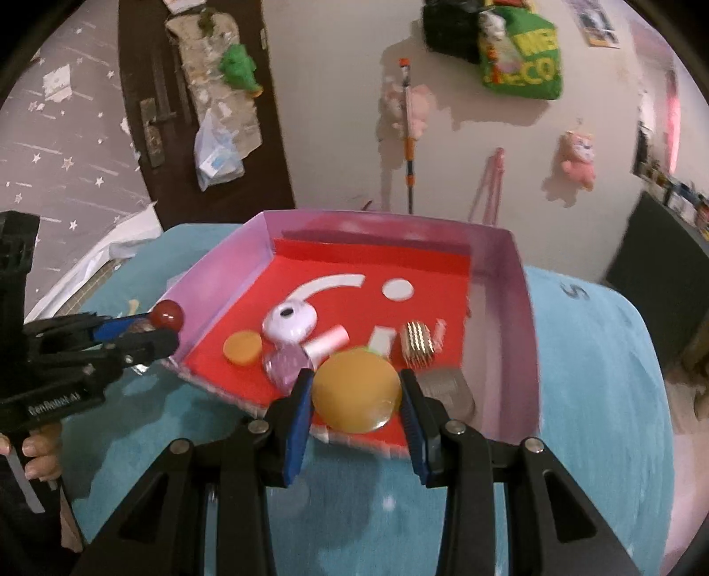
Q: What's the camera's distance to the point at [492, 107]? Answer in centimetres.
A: 76.0
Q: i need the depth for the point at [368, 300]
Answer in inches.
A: 11.2
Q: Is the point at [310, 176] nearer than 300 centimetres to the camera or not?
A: yep
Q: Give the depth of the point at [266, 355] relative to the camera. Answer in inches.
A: 8.6
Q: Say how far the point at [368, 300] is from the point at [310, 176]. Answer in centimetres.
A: 126.4
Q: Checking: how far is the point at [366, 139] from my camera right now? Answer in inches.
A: 42.3
